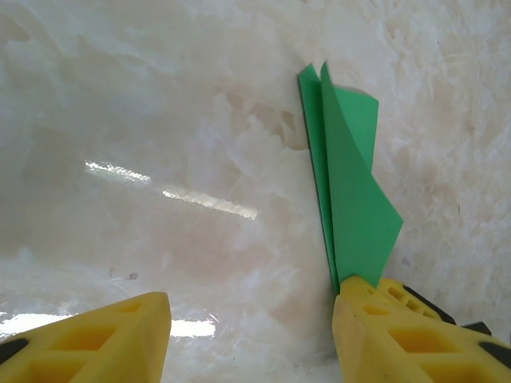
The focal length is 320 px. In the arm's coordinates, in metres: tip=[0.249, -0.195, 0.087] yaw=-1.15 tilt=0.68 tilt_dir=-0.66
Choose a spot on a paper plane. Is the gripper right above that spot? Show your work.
Paper plane: at (351, 183)
Where the gripper would land: (163, 243)
Gap right in the image ≈ 0.114 m
Gap up in the image ≈ 0.025 m
Image right, in the arm's axes = (cos(yaw), sin(yaw)) = (cos(-1.15), sin(-1.15)) = (0.408, -0.913)
Image up, in the arm's axes = (-sin(yaw), cos(yaw)) = (0.913, 0.408)
Move = gap right × image right + gap up × image up = 0.114 × (0.408, -0.913) + 0.025 × (0.913, 0.408) = (0.069, -0.094) m
New position = tip + move = (0.249, -0.195) + (0.069, -0.094) = (0.318, -0.289) m
Distance to move = √(0.069² + (-0.094)²) = 0.117 m
Lined up (within 0.02 m)? 0.117 ≥ 0.02, so no
